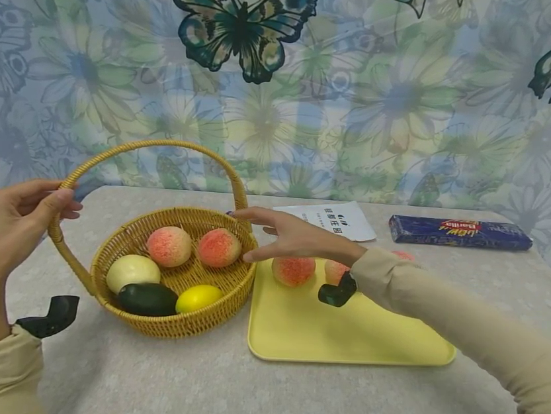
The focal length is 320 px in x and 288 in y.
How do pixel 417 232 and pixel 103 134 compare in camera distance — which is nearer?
pixel 417 232

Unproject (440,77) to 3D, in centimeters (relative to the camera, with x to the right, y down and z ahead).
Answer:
(29.4, -25.8, 56.0)

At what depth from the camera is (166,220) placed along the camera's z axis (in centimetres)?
58.9

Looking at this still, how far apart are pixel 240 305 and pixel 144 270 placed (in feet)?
0.524

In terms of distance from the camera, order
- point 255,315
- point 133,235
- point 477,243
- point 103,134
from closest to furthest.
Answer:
1. point 255,315
2. point 133,235
3. point 477,243
4. point 103,134

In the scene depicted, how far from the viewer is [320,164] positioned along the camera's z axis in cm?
69.6

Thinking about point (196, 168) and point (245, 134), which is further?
point (196, 168)

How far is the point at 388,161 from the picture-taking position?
68.1 cm

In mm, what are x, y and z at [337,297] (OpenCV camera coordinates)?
(77, 125, 391)

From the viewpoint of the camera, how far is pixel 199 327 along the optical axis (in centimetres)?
45.3

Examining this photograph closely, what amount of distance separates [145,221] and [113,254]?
81 mm

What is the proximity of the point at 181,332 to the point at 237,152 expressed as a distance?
0.422 meters

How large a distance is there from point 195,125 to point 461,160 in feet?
1.854

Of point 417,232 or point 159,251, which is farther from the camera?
point 417,232

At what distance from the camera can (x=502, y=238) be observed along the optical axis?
2.035 ft

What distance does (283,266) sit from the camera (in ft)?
1.690

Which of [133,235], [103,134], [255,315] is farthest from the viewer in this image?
[103,134]

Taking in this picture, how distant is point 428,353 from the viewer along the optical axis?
44.5cm

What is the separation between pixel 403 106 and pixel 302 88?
0.196m

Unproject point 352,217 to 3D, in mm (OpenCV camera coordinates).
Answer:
(170, 25, 701)

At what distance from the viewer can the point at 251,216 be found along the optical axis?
1.435 feet

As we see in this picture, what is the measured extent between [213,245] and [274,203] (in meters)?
0.239

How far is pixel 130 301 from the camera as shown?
1.416 feet
